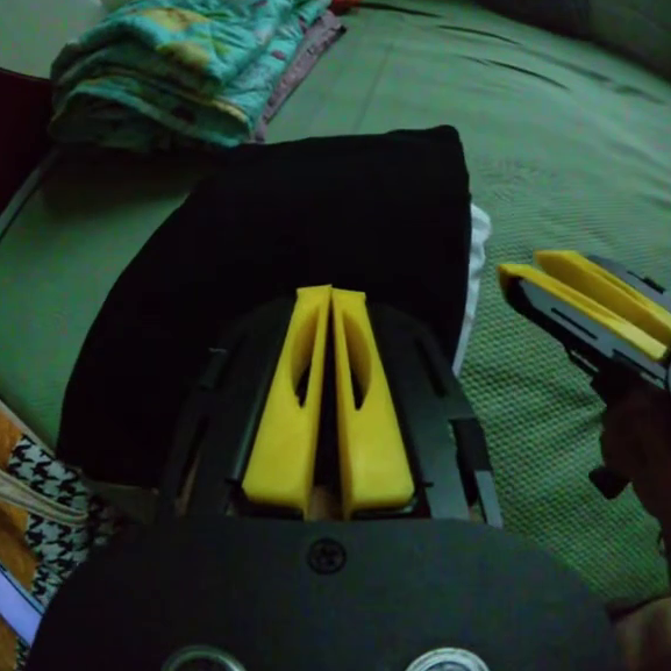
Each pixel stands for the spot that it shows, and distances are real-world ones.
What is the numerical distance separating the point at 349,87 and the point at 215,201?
1.227 ft

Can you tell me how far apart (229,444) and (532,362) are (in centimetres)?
27.0

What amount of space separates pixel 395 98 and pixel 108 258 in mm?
459

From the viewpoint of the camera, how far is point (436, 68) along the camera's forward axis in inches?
17.70

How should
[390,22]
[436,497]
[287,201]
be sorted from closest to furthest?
[436,497] < [287,201] < [390,22]

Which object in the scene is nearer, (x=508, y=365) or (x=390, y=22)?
(x=508, y=365)

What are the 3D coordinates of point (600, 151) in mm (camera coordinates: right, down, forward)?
(416, -276, 355)

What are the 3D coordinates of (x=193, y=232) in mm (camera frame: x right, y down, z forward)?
(-107, -76, 223)

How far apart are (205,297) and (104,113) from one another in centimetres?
32.6

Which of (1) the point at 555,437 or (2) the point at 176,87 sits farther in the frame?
(2) the point at 176,87

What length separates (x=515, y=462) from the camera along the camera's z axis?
23.6cm

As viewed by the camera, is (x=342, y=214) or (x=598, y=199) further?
(x=598, y=199)

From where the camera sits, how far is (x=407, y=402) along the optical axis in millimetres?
81

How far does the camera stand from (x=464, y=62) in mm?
459

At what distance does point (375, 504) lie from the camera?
65mm

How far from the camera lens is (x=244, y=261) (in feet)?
0.713

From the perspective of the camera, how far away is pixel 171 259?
21.9 cm

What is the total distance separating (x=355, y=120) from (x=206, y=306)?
13.93 inches

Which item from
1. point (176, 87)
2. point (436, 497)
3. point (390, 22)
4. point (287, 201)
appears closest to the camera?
point (436, 497)

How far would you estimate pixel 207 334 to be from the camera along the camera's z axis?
207 mm

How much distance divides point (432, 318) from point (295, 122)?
0.358 m

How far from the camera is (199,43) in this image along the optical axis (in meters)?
0.259

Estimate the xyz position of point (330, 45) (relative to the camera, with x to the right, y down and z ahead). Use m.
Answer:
(-0.008, -0.579, 0.498)
